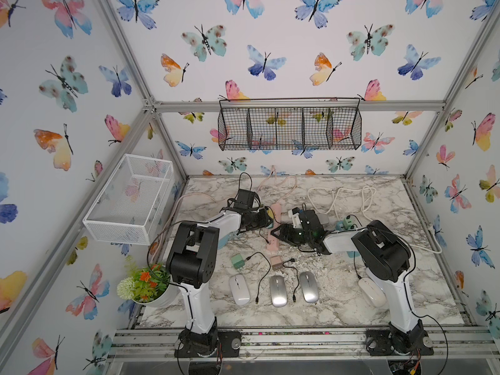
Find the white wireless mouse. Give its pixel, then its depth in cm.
(239, 289), 84.6 cm
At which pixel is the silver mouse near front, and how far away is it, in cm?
(278, 287), 84.9 cm
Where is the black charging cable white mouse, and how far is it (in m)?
(257, 299), 0.845 m
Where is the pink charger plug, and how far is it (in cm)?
(277, 262), 91.2 cm
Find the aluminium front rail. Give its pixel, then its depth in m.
(453, 344), 0.762 m
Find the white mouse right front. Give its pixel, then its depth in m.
(372, 292), 0.844 m
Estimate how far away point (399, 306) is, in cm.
61.1
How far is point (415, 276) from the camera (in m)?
0.90
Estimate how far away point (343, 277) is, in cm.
89.2
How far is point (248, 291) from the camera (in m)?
0.85
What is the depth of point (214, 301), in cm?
84.5
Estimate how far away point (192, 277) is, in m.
0.52
